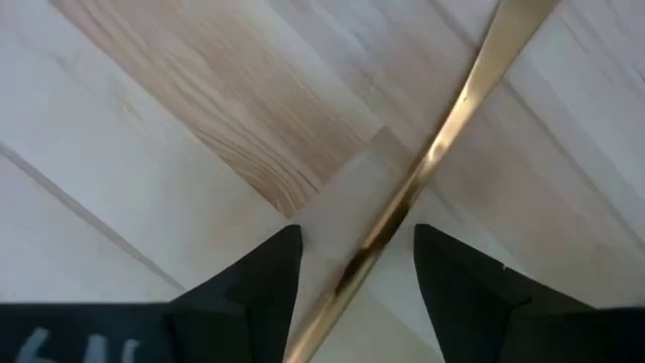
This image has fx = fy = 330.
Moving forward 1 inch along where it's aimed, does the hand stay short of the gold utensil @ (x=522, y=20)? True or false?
False.
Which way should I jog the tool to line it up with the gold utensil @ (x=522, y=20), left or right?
Right.
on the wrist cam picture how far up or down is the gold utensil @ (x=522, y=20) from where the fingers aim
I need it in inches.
2.7 inches up.
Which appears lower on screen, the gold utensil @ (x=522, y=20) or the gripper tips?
The gripper tips.
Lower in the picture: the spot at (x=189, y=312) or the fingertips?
The spot at (x=189, y=312).
